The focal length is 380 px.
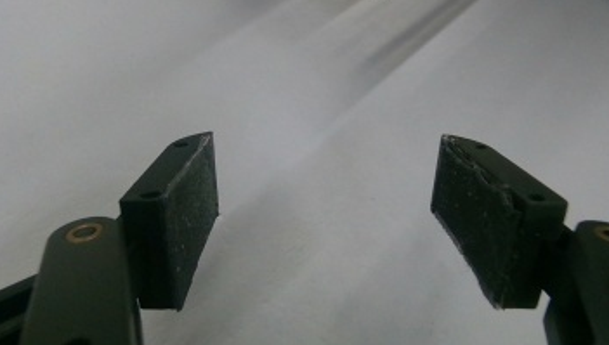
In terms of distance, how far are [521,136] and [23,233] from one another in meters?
0.20

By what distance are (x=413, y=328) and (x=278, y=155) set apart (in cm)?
7.8

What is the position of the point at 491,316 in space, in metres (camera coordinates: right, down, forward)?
(0.066, 0.051, 0.133)

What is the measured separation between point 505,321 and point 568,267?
0.07 meters

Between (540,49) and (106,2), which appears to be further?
(540,49)

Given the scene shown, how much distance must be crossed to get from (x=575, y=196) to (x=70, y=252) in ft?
0.60

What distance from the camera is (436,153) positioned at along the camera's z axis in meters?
0.16

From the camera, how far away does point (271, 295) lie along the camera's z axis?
12.5 centimetres

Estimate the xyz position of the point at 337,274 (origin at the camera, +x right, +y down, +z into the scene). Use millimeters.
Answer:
(11, 35, 131)

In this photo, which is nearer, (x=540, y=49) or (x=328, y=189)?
(x=328, y=189)

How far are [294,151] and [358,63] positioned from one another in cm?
5.5

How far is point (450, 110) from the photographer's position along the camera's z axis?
0.17m

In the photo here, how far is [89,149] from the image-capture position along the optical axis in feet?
0.44

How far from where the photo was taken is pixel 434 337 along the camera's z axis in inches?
5.02

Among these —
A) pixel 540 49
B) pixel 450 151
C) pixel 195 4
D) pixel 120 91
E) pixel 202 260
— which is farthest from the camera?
pixel 540 49

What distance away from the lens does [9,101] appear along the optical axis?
0.14 metres

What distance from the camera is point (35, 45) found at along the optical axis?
14.8cm

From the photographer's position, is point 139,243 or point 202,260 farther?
point 202,260

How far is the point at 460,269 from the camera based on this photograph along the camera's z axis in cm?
13.9

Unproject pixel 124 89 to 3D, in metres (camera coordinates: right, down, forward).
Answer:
(-0.071, -0.033, 0.147)

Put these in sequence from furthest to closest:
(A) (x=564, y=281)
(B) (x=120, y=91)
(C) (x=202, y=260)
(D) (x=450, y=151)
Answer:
(B) (x=120, y=91)
(C) (x=202, y=260)
(D) (x=450, y=151)
(A) (x=564, y=281)

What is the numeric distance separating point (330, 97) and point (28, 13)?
0.13 metres

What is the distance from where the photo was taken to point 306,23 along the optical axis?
17.4 cm
